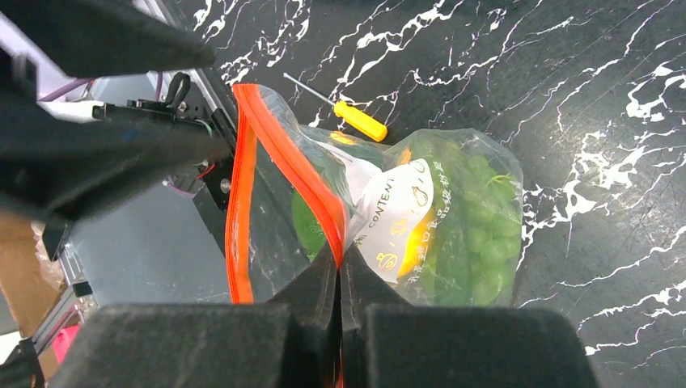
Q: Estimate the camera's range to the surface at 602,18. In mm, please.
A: 276 mm
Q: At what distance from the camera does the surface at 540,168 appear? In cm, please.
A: 30.2 cm
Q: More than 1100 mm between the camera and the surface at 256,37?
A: no
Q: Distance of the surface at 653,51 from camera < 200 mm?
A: no
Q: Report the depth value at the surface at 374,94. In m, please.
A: 0.378 m
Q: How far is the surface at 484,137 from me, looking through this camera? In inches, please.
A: 12.7 in
